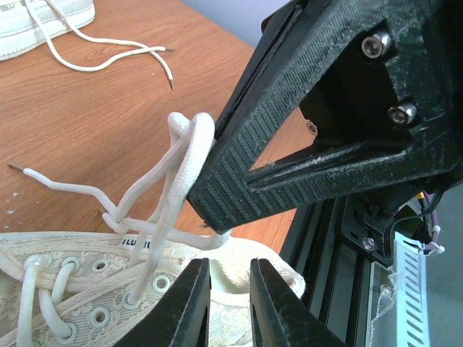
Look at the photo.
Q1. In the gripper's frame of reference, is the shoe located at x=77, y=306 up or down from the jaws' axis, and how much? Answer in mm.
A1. down 42

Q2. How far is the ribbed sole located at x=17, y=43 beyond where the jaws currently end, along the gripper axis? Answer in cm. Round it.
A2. 25

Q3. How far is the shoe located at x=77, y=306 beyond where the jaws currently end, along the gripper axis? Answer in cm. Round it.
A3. 2

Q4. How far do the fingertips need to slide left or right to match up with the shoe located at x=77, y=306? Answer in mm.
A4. left 73

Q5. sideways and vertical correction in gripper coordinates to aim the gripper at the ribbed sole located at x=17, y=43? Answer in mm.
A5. left 226, up 73

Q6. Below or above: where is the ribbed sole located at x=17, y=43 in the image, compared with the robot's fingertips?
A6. above

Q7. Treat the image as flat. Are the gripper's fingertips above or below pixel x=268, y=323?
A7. above

